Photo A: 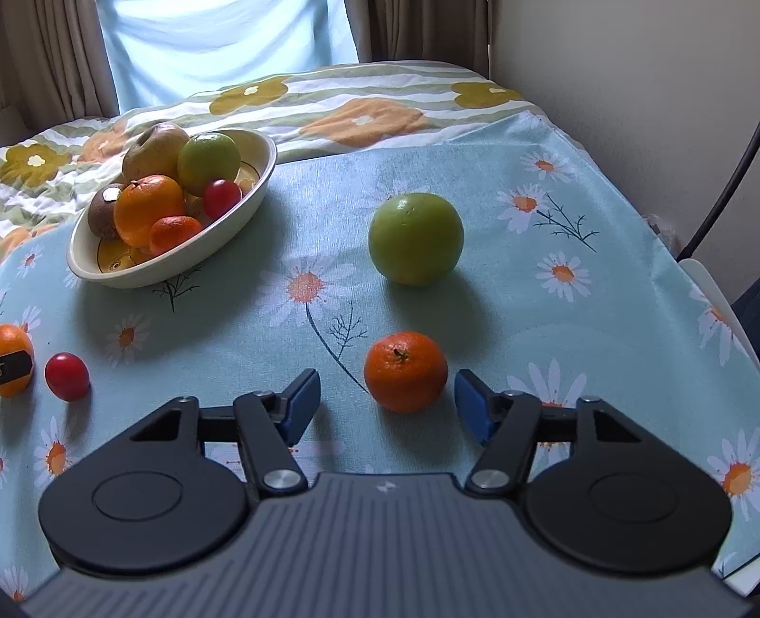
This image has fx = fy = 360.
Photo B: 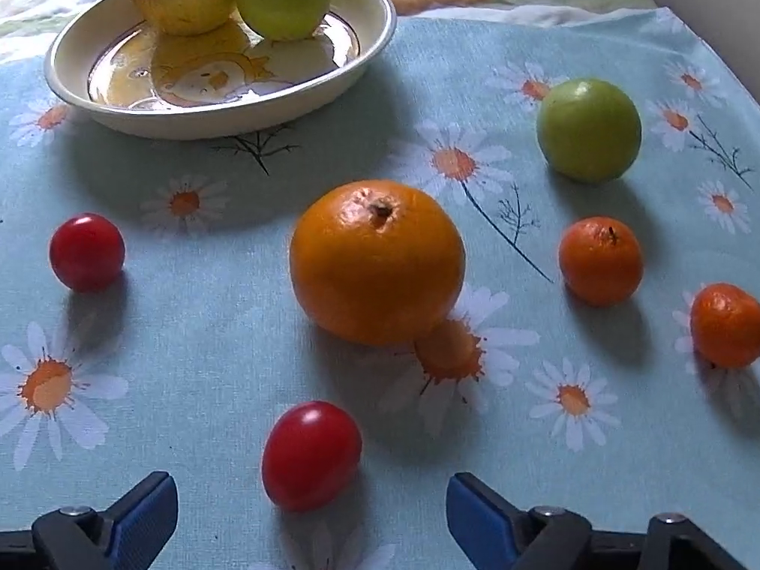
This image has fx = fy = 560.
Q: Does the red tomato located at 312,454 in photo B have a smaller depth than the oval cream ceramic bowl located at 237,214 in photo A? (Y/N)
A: Y.
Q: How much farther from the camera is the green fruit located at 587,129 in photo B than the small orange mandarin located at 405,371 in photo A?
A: 0.075 m.
